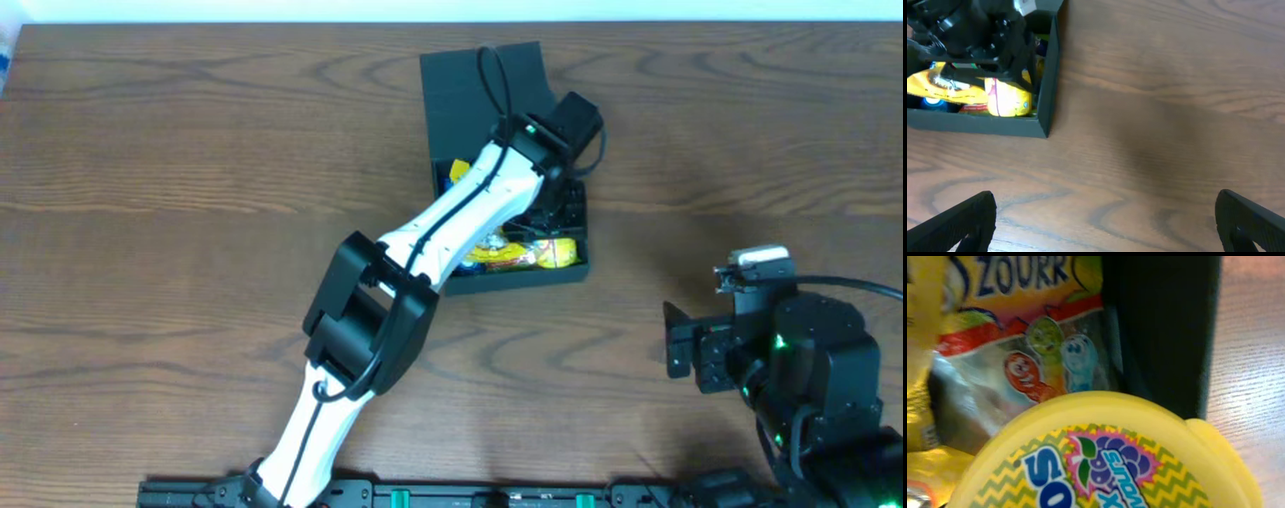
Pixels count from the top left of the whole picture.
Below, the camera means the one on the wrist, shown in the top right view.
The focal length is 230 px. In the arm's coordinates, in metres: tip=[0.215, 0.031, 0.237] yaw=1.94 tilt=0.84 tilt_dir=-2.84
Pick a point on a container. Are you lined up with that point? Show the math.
Container: at (1047, 98)
Where the gripper would land if it went straight down: (1088, 219)
Gap right in the image ≈ -0.067 m
Gap up in the image ≈ 0.162 m
Image right, in the arm's axes = (cos(yaw), sin(yaw)) = (cos(1.94), sin(1.94)) = (-0.361, 0.933)
Image up, in the arm's axes = (-sin(yaw), cos(yaw)) = (-0.933, -0.361)
Move = gap right · image right + gap up · image up = -0.067 · (-0.361, 0.933) + 0.162 · (-0.933, -0.361) = (-0.127, -0.121) m
Goal = tip + move = (0.215, 0.031) + (-0.127, -0.121) = (0.088, -0.090) m
Length of the move = √((-0.127)² + (-0.121)²) = 0.175 m
Lined up (within 0.02 m)? 0.175 ≥ 0.02, so no
